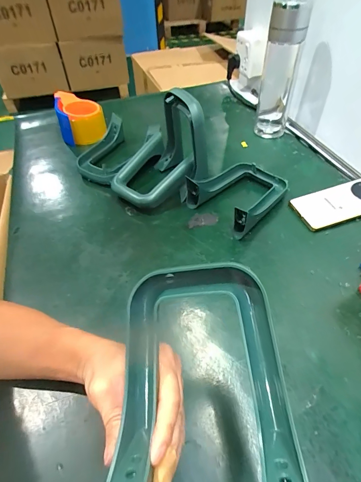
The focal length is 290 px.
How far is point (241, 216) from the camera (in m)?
0.473
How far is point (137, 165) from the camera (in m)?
0.503
